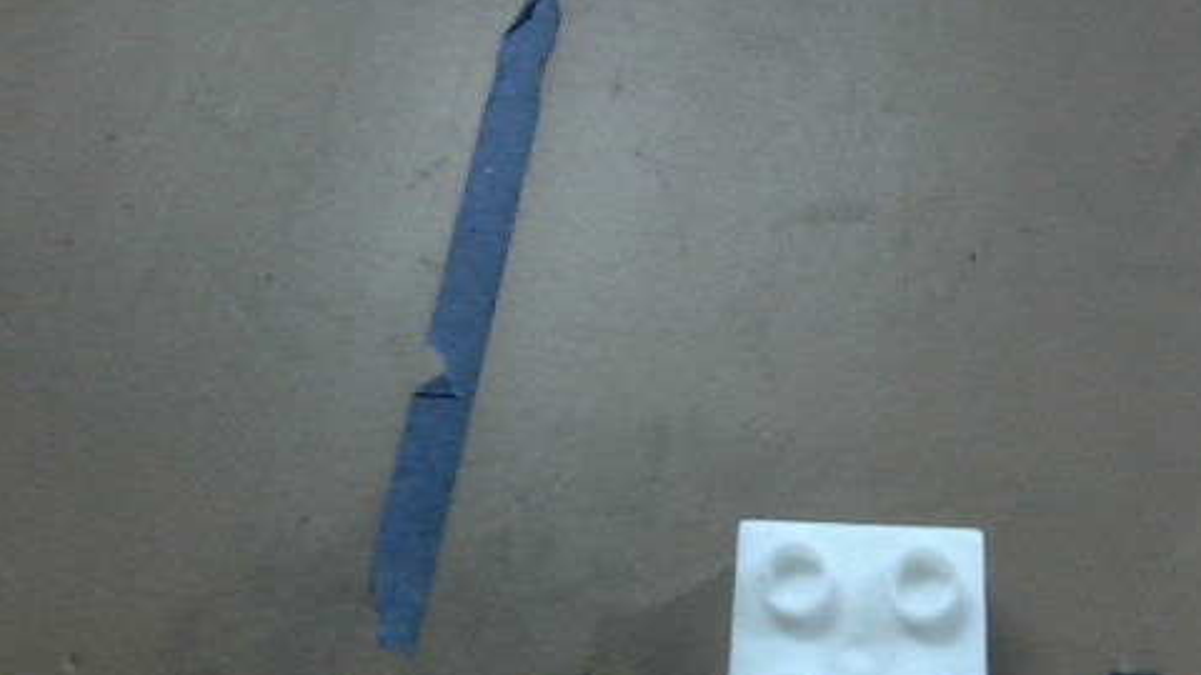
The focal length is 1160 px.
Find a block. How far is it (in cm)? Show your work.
Position in the image: (859, 668)
Edge pixels: (732, 653), (985, 662)
Size in the image = √((985 - 732)² + (662 - 653)²) = 253 px
Real size ≈ 3.1 cm
Depth = focal length · real size / size in the image = 1160 · 3.1 / 253 = 14.2 cm
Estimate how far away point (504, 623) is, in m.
0.17
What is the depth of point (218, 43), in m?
0.22
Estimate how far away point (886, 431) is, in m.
0.17
